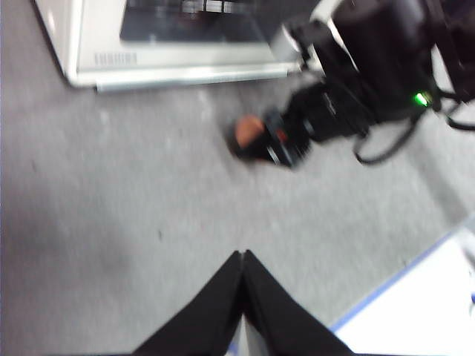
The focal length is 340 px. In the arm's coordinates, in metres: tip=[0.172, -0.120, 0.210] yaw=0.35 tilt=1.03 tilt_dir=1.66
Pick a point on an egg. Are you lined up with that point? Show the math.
Egg: at (250, 131)
Where the gripper would land, going straight down: (147, 347)
Error right in the image ≈ 0.070 m
Error up in the image ≈ 0.215 m
Image right, in the arm's axes = (cos(yaw), sin(yaw)) = (cos(0.35), sin(0.35)) = (0.939, 0.343)
Image up, in the arm's axes = (-sin(yaw), cos(yaw)) = (-0.343, 0.939)
Move = error right × image right + error up × image up = 0.070 × (0.939, 0.343) + 0.215 × (-0.343, 0.939) = (-0.008, 0.226) m
Goal = tip + move = (0.172, -0.120) + (-0.008, 0.226) = (0.164, 0.106) m
Length of the move = √((-0.008)² + 0.226²) = 0.226 m
Lined up (within 0.02 m)? 0.226 ≥ 0.02, so no
